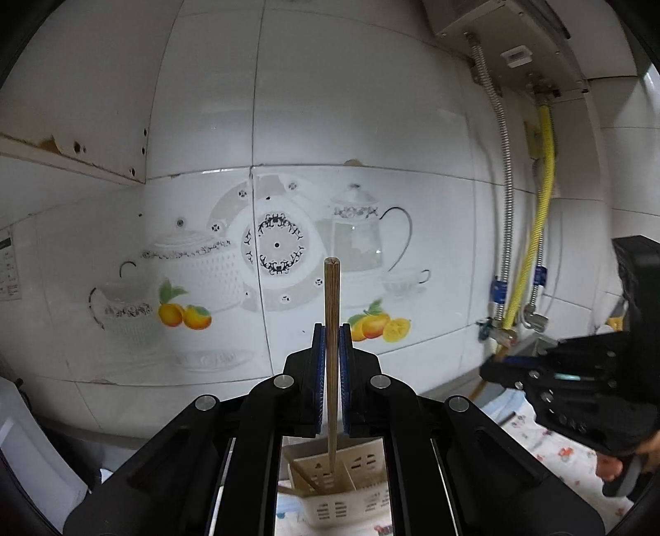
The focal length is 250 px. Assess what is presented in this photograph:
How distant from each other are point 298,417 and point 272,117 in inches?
11.09

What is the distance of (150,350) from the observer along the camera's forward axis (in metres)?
0.240

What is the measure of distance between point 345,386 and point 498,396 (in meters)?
0.613

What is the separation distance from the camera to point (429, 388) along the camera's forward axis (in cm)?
39.8

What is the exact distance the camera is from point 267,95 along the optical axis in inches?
9.26

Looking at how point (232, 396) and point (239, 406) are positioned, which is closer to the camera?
point (239, 406)

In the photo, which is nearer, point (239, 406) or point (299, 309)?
point (239, 406)

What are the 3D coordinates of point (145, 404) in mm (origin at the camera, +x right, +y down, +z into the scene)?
(-263, 193, 243)

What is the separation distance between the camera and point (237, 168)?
243mm

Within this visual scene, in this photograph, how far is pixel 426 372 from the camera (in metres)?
0.387

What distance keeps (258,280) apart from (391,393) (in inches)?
8.88

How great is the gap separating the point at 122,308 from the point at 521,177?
0.701 m

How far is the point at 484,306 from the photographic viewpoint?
0.408 metres

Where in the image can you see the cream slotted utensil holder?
(330, 491)

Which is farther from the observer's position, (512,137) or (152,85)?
(512,137)

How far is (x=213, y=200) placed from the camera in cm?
24.1

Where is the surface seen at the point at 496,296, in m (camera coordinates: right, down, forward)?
(0.288, 0.051, 0.379)

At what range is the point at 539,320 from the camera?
1.285ft
